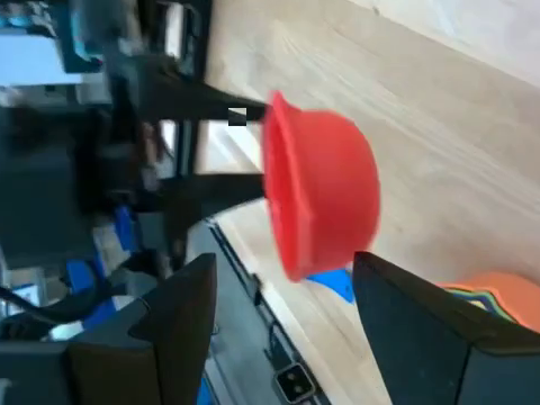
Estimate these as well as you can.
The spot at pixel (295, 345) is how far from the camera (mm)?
About 522 millimetres
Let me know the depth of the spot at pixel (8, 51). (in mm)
About 4193 millimetres
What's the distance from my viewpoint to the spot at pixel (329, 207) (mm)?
About 105 millimetres
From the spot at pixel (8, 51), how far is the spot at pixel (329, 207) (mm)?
About 5506 millimetres
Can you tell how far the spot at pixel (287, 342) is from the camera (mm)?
About 535 millimetres
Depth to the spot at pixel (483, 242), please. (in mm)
About 265 millimetres
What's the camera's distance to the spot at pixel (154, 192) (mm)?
About 195 millimetres
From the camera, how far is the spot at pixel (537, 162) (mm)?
About 227 millimetres
